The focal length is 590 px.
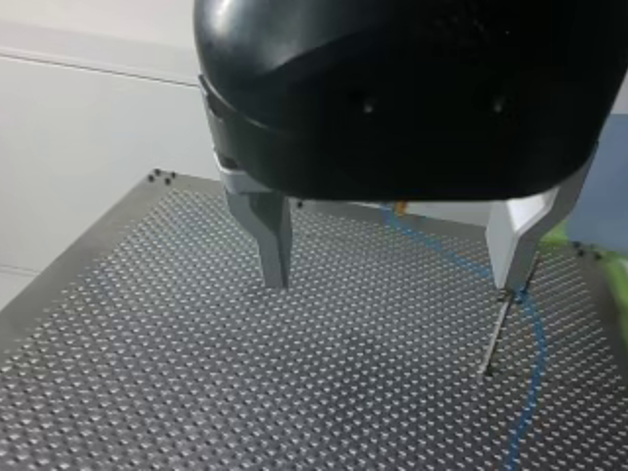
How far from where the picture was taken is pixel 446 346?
2.496 feet

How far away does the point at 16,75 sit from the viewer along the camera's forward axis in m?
1.583

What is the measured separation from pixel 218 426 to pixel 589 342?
0.513m

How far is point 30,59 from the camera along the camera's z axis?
5.115 ft

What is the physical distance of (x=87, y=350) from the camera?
2.270 ft

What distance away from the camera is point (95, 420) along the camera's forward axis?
1.981 feet

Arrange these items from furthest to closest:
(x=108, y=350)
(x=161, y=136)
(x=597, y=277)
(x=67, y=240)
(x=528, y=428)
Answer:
(x=67, y=240) → (x=161, y=136) → (x=597, y=277) → (x=108, y=350) → (x=528, y=428)

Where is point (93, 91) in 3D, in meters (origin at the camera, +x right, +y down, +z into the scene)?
(-0.559, -0.365, 1.566)

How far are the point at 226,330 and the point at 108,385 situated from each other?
0.154 metres

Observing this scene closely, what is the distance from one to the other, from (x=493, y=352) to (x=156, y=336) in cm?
40.8

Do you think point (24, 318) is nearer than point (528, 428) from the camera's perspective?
No

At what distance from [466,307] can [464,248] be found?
17.3 centimetres

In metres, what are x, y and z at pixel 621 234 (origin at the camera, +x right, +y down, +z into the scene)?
(0.602, -0.002, 1.144)

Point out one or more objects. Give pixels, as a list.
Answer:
- blue cable [542, 346]
- thin post [497, 340]

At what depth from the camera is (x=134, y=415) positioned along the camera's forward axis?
615 millimetres

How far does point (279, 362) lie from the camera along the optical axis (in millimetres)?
705

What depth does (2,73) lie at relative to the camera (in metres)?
1.589
